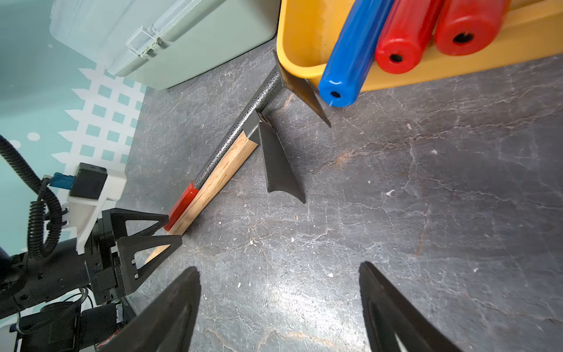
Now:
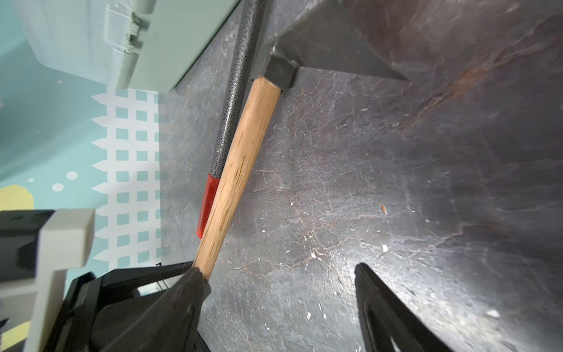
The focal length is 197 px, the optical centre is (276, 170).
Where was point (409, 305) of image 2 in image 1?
[297, 273]
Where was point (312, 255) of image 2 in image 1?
[251, 242]
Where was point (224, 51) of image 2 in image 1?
[221, 82]
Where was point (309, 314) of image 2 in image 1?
[239, 284]
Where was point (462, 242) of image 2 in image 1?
[326, 238]
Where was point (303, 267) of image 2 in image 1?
[242, 250]
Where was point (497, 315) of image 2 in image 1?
[332, 276]
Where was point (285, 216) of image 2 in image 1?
[239, 213]
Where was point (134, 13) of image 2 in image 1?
[159, 38]
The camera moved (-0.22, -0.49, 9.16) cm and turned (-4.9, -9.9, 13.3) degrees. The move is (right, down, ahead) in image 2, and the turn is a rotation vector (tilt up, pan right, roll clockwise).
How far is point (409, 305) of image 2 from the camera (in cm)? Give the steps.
In image 1: (297, 273)
Lens distortion: small, but non-square pixels can throw off triangulation
Depth by eye ≈ 12.6 cm
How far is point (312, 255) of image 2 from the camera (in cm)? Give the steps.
In image 1: (251, 242)
Lens distortion: small
Corrected for the turn = (251, 242) rotated by (4.9, 9.9, -13.3) degrees = (300, 223)
Disparity in y = 223 - 255 = -32 px
Pixels from centre = 223 - 170 = 53 px
Depth = (focal length × move down - pixels from centre × move ahead) / disparity = (197 × (-0.49) - 53 × 9.16) / (-32) = (-96.53 - 485.48) / (-32) = -582.01 / (-32) = 18.2 cm
